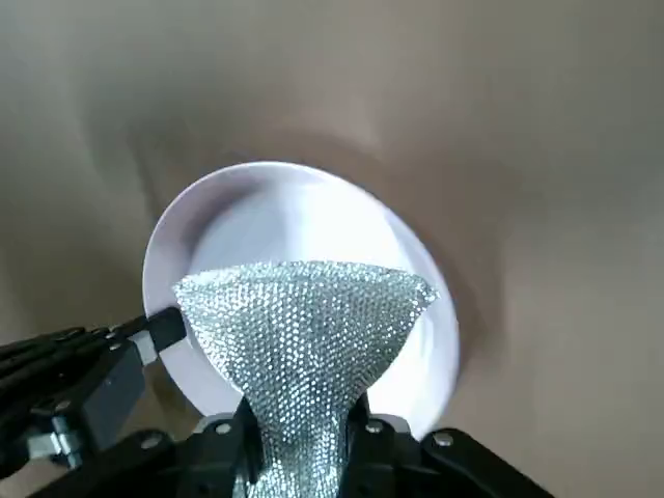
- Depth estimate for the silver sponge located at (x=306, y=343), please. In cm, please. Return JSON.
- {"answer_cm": 11.7}
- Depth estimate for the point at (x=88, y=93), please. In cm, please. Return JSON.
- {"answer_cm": 23.2}
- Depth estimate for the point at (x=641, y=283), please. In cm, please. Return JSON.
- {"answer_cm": 17.0}
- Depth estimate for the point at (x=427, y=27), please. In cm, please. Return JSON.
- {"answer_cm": 16.6}
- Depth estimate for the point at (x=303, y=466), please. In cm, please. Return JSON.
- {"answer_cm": 11.5}
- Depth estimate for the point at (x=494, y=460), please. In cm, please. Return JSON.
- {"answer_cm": 9.4}
